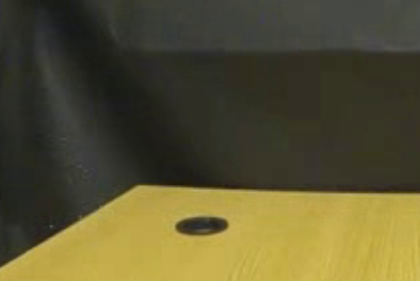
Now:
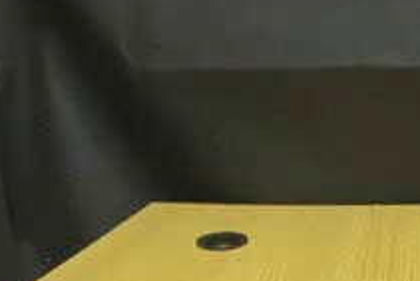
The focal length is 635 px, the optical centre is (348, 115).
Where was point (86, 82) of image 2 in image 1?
[76, 64]
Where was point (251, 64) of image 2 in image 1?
[241, 48]
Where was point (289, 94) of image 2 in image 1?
[278, 79]
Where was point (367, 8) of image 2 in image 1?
out of view
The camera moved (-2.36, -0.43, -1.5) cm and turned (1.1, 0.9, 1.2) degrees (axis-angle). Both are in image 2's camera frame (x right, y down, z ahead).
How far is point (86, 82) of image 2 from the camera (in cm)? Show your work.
In image 1: (76, 64)
Lens distortion: too large to triangulate
Depth by eye: about 78.0 cm
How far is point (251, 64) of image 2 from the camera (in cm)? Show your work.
In image 1: (241, 48)
Lens distortion: too large to triangulate
Depth by eye: about 73.7 cm
